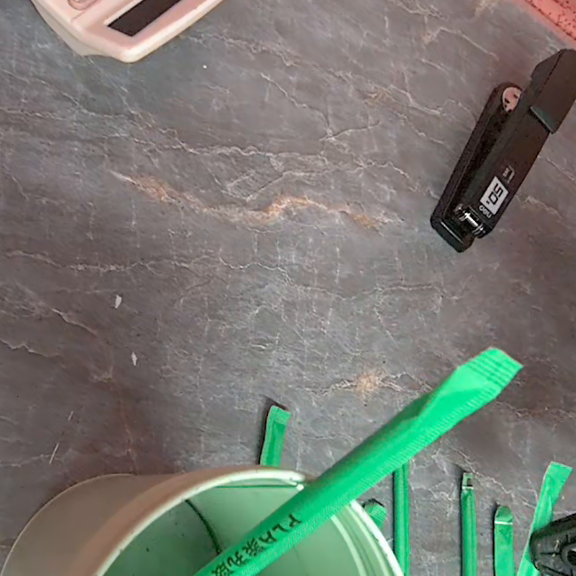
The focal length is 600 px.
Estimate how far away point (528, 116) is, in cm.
40.0
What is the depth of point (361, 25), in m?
0.423
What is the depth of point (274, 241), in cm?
35.6
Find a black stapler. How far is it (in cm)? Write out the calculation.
Position in the image: (508, 154)
Edges: (443, 239), (563, 49)
Size in the image = sqrt((563 - 443)^2 + (239 - 49)^2) = 225 px
Actual size ≈ 15.1 cm
Depth = focal length * actual size / size in the image = 600 * 15.1 / 225 = 40.3 cm
